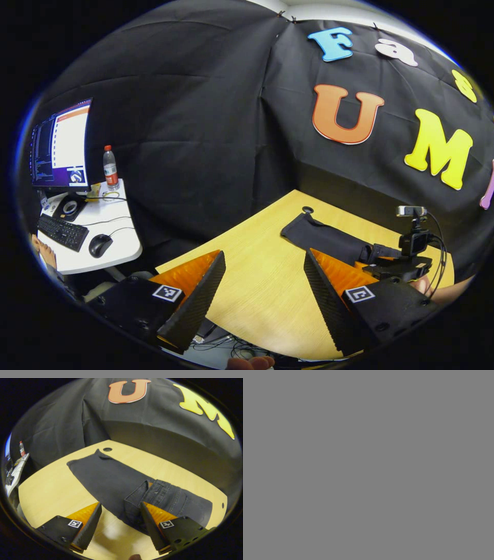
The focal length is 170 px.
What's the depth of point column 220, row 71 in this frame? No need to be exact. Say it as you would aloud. fifty-five centimetres
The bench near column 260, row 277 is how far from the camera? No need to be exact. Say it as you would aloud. thirty-six centimetres
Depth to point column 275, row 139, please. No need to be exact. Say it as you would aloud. eighty-one centimetres
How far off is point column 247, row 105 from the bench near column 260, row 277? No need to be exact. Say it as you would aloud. seventy-nine centimetres
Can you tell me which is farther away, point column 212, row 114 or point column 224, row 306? point column 212, row 114
